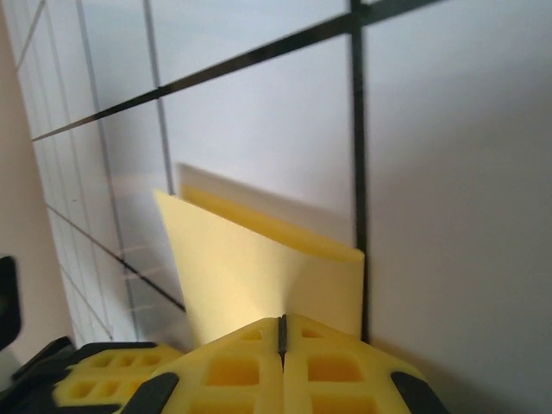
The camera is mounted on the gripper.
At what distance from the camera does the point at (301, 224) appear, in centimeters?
9.0 cm
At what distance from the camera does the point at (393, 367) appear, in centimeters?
6.4 cm
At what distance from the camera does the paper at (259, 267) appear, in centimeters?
10.7 cm
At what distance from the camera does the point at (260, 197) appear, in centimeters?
10.1 cm
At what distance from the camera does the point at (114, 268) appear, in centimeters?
26.3 cm
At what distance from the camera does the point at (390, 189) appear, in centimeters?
6.8 cm
